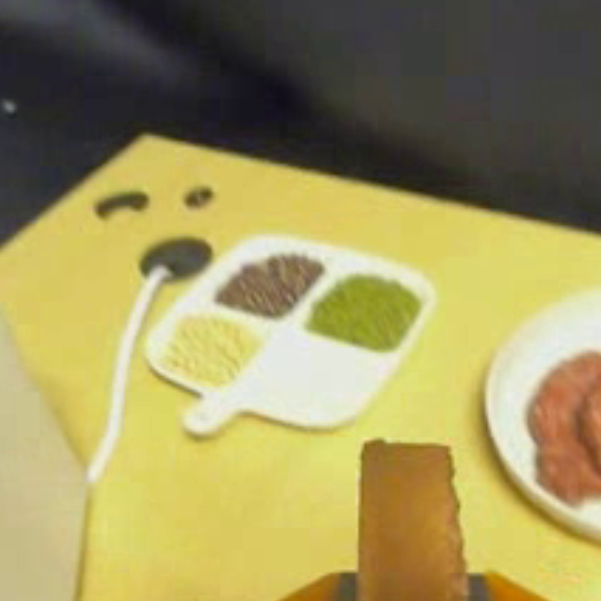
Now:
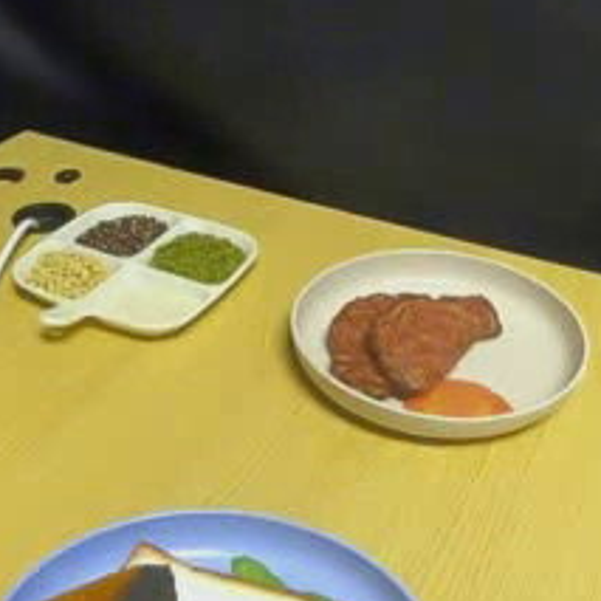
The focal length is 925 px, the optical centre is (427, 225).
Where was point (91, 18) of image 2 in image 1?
[206, 7]
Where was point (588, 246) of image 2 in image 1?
out of view
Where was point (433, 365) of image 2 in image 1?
out of view
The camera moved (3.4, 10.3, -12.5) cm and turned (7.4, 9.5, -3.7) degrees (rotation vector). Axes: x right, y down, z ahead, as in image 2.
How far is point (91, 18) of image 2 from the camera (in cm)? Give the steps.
Same point in image 1: (206, 7)
Lens distortion: too large to triangulate
Estimated depth ≈ 84.5 cm
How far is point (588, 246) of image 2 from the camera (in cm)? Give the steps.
Same point in image 1: out of view, so can't triangulate
Estimated depth ≈ 79.9 cm
